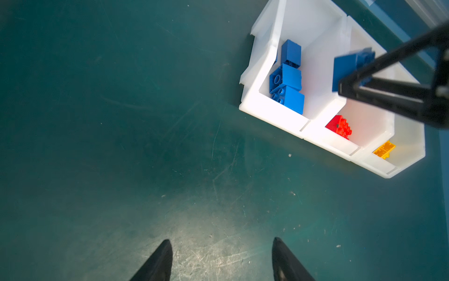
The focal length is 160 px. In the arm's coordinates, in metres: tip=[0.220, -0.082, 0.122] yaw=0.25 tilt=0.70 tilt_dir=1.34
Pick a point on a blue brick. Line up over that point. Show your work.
Blue brick: at (287, 96)
Going straight down, the gripper lands at: (188, 205)
Gap right in the image ≈ 0.140 m
Gap up in the image ≈ 0.145 m
Image right, in the arm's axes = (cos(yaw), sin(yaw)) = (cos(0.25), sin(0.25)) = (0.969, 0.247)
Image up, in the arm's axes = (-sin(yaw), cos(yaw)) = (-0.247, 0.969)
Move = gap right × image right + gap up × image up = 0.140 × (0.969, 0.247) + 0.145 × (-0.247, 0.969) = (0.100, 0.175) m
New position = tip + move = (0.220, -0.082) + (0.100, 0.175) = (0.320, 0.093) m
Distance to move = √(0.100² + 0.175²) = 0.202 m
Lined up before the move (within 0.02 m)? 0.202 ≥ 0.02, so no
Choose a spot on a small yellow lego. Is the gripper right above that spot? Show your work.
Small yellow lego: at (382, 151)
Going straight down, the gripper lands at: (188, 205)
Gap right in the image ≈ 0.378 m
Gap up in the image ≈ 0.076 m
Image right, in the arm's axes = (cos(yaw), sin(yaw)) = (cos(0.25), sin(0.25)) = (0.969, 0.247)
Image up, in the arm's axes = (-sin(yaw), cos(yaw)) = (-0.247, 0.969)
Move = gap right × image right + gap up × image up = 0.378 × (0.969, 0.247) + 0.076 × (-0.247, 0.969) = (0.348, 0.167) m
New position = tip + move = (0.220, -0.082) + (0.348, 0.167) = (0.568, 0.085) m
Distance to move = √(0.348² + 0.167²) = 0.386 m
Lined up (within 0.02 m)? 0.386 ≥ 0.02, so no
